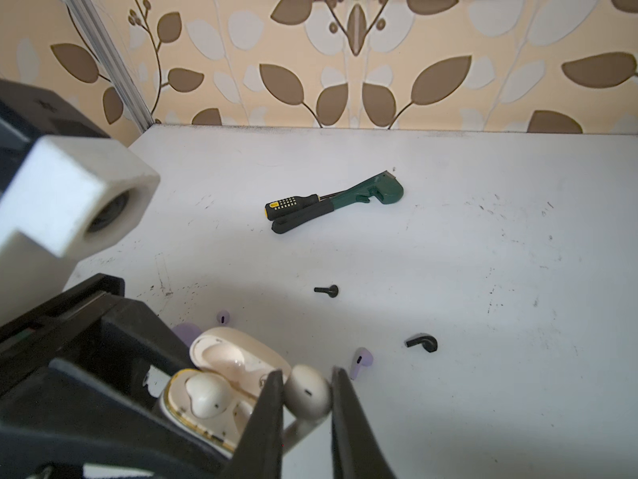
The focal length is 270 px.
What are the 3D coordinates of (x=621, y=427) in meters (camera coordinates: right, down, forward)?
(0.271, 0.158, 0.259)

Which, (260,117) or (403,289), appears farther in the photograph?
(260,117)

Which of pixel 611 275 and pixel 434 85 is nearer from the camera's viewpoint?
pixel 611 275

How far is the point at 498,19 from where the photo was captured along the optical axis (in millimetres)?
458

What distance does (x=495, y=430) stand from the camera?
0.263 metres

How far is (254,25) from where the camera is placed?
1.741 feet

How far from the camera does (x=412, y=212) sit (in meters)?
0.439

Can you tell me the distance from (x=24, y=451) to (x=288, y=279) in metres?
0.305

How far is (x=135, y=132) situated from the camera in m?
0.732

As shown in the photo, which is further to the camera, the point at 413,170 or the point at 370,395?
the point at 413,170

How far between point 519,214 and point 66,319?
1.703 feet

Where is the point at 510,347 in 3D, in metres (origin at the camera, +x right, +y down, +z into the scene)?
(0.208, 0.109, 0.306)

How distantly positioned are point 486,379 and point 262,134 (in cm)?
59.6

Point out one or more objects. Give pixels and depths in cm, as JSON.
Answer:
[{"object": "lilac earbud", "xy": [362, 360], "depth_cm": 29.5}, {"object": "charging case", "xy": [220, 369], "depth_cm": 12.1}, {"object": "cream earbud", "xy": [305, 396], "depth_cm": 8.8}]

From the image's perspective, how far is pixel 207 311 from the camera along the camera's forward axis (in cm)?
35.6

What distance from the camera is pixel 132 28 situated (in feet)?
1.908

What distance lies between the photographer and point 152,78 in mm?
657

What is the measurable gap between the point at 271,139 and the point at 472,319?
51.6 cm
